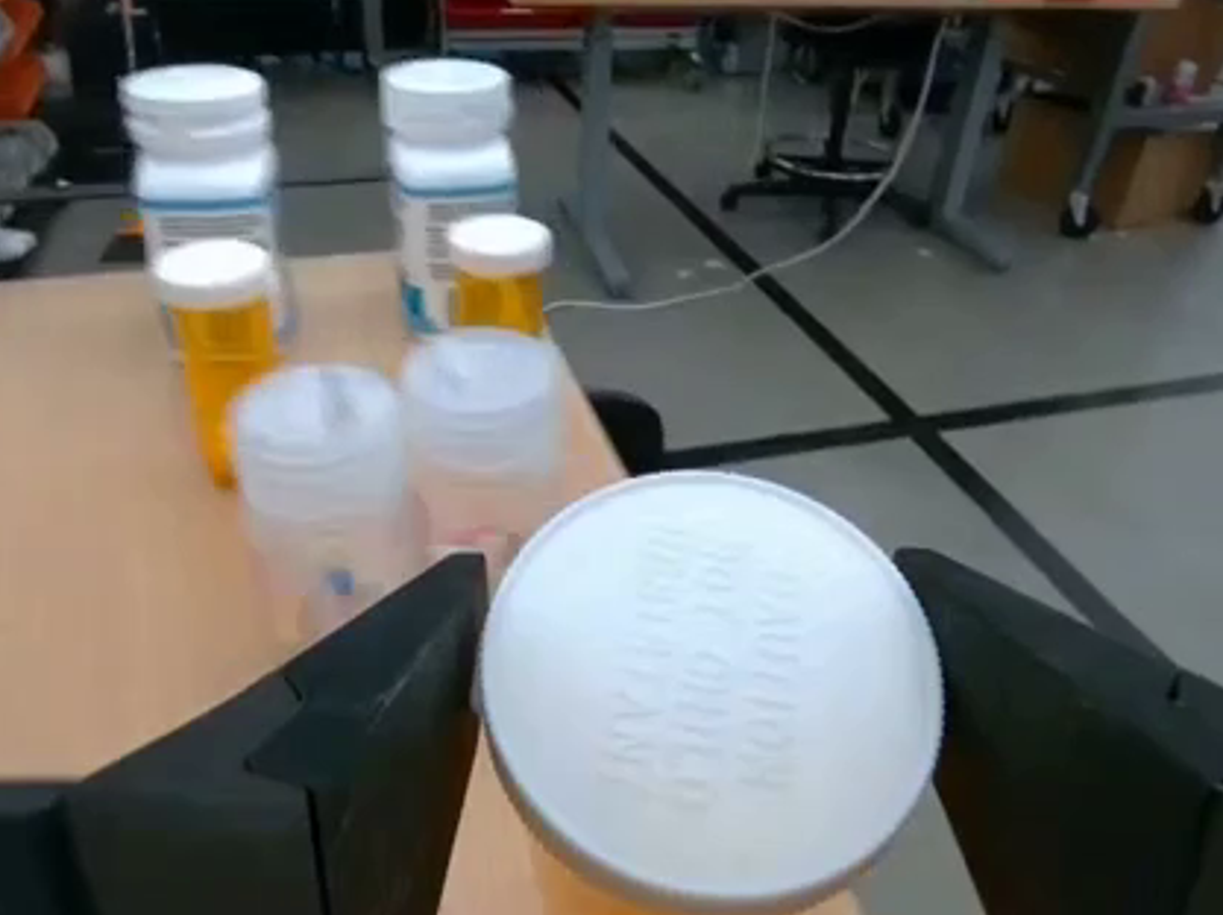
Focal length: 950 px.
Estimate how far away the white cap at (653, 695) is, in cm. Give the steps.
True span: about 4.4 cm
Endpoints: (482, 695), (939, 695)
Span in pixels = 939 - 482 = 457 px
Distance = focal length * true span / span in pixels = 950 * 4.4 / 457 = 9.1 cm
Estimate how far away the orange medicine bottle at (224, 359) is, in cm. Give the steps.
True span: about 2.2 cm
Endpoints: (187, 370), (277, 344)
Span in pixels = sqrt((277 - 187)^2 + (370 - 344)^2) = 94 px
Distance = focal length * true span / span in pixels = 950 * 2.2 / 94 = 22.2 cm
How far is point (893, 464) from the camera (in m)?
1.953
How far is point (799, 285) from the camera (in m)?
2.644
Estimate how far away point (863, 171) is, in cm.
303.5
